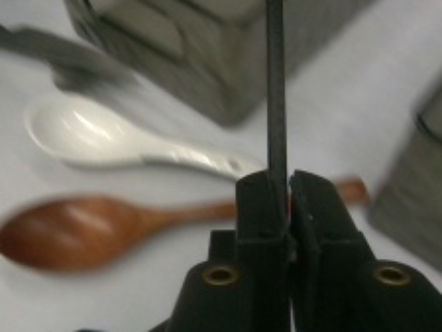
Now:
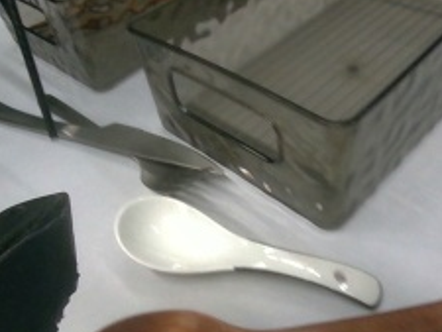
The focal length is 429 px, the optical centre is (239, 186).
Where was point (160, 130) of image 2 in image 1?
[71, 34]
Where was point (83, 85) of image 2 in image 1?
out of view
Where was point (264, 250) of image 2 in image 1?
[168, 143]
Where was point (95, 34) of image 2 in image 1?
out of view
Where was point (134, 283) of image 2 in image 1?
[48, 175]
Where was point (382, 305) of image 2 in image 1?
hidden
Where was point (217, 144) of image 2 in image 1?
[127, 48]
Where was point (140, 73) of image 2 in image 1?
out of view
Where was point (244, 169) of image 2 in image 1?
[154, 74]
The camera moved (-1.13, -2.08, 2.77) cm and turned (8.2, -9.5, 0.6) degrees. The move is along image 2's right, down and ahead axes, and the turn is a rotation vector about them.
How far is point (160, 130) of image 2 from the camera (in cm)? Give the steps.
Match in image 1: (71, 34)
Lens distortion: small
Corrected for the turn = (71, 34) rotated by (-8.2, 9.5, -0.6) degrees = (152, 107)
Disparity in y = 107 - 130 = -23 px
Pixels from centre = 107 - 186 = -79 px
Depth = (focal length * move down - pixels from centre * move ahead) / disparity = (429 * (-2.08) - (-79) * 2.77) / (-23) = (-892.32 - (-218.83)) / (-23) = -673.49 / (-23) = 29.3 cm
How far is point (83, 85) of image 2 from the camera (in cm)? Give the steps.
Match in image 1: out of view, so can't triangulate
Depth by eye: about 34.6 cm
